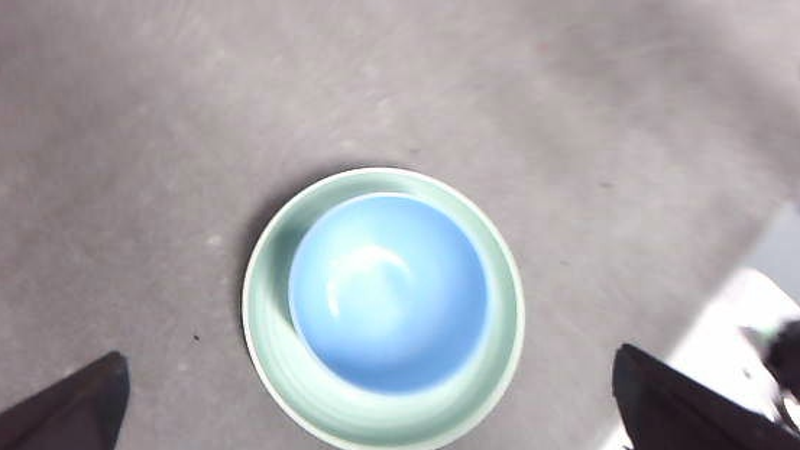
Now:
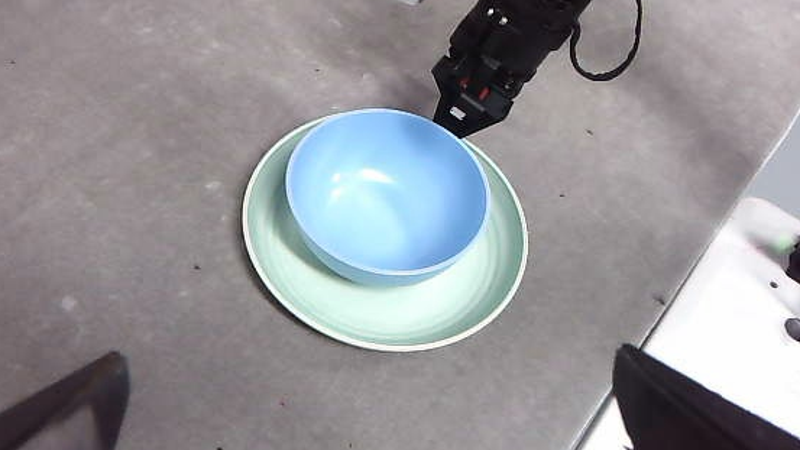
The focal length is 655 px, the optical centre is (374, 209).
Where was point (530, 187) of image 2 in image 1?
[534, 251]
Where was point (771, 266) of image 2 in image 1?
[750, 353]
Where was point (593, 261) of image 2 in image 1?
[583, 340]
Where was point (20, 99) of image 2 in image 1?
[9, 122]
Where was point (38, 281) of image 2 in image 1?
[39, 349]
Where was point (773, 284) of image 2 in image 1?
[746, 374]
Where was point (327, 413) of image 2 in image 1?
out of view
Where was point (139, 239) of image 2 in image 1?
[139, 303]
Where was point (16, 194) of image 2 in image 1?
[12, 245]
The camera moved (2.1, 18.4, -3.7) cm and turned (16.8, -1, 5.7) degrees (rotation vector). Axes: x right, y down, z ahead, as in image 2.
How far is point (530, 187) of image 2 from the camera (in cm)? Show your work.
In image 1: (534, 251)
Lens distortion: small
With the camera's turn undone = (534, 251) rotated by (-16.8, 1, -5.7) degrees = (570, 435)
Parallax in y = 435 − 187 = 248 px
Pixels from centre = 435 − 209 = 226 px
Depth = (focal length × move down − pixels from centre × move ahead) / parallax = (655 × 18.4 − 226 × (-3.7)) / 248 = (12052 − (-836.2)) / 248 = 12888.2 / 248 = 52.0 cm
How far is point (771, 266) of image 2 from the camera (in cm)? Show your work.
In image 1: (750, 353)
Lens distortion: small
With the camera's turn undone = (750, 353) rotated by (-16.8, 1, -5.7) degrees = (832, 532)
Parallax in y = 532 − 266 = 266 px
Pixels from centre = 532 − 209 = 323 px
Depth = (focal length × move down − pixels from centre × move ahead) / parallax = (655 × 18.4 − 323 × (-3.7)) / 266 = (12052 − (-1195.1)) / 266 = 13247.1 / 266 = 49.8 cm
